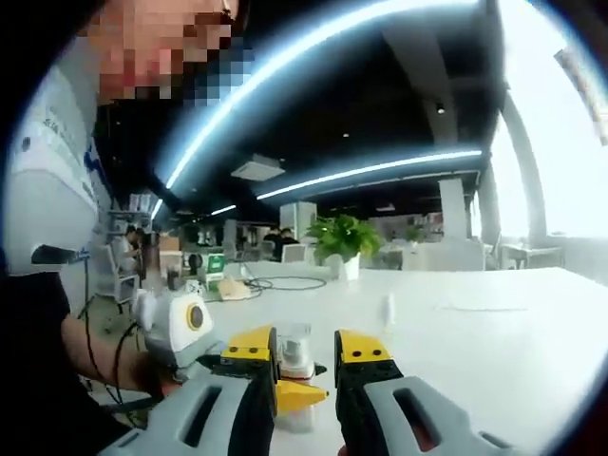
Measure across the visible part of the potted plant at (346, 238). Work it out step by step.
Real size ≈ 25.4 cm
Edges: (326, 259), (364, 221)
Apparent size = √((364 − 326)² + (259 − 221)²) = 54 px
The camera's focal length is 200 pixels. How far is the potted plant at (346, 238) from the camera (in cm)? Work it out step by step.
Distance from the camera = focal length × real size ÷ apparent size = 200 × 25.4 ÷ 54 = 94.1 cm
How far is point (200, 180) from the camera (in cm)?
398.6
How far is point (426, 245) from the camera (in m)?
1.13
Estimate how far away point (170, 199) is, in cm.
444.4
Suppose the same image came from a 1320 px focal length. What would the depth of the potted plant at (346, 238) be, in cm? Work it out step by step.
Distance from the camera = focal length × real size ÷ apparent size = 1320 × 25.4 ÷ 54 = 620.9 cm
